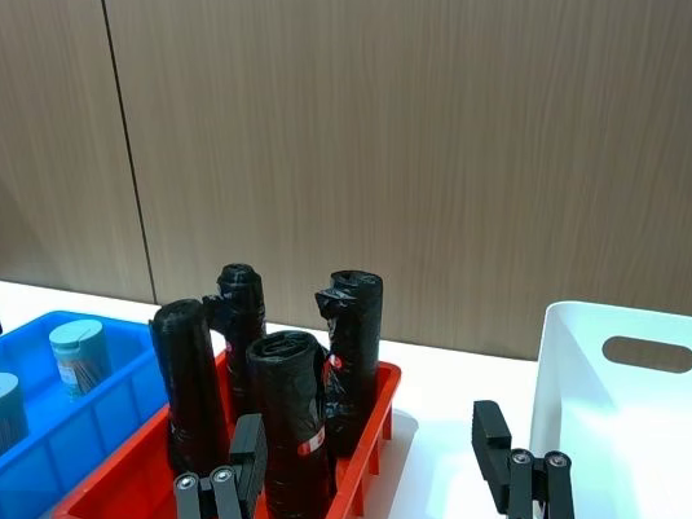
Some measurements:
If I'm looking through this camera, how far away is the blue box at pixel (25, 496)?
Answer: 387 mm
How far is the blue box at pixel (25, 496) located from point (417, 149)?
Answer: 478 mm
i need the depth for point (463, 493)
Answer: 420 mm
